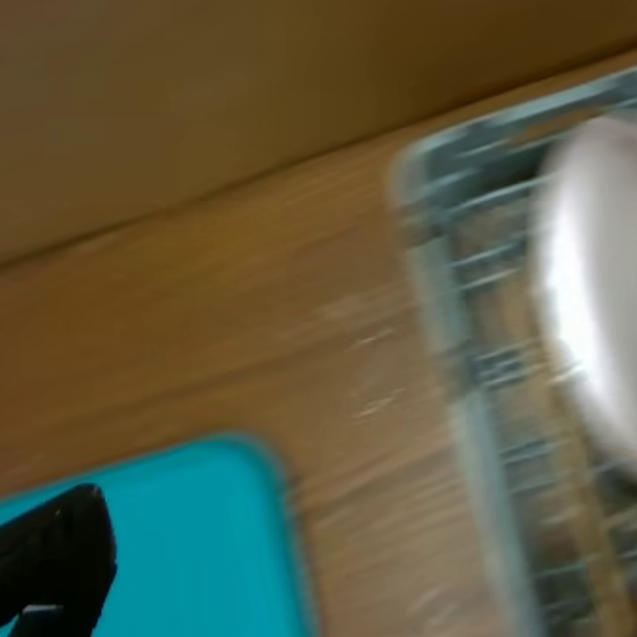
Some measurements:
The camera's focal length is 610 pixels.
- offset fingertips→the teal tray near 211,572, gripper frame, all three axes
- 5.6 inches to the left, then 11.8 inches down, then 9.8 inches forward
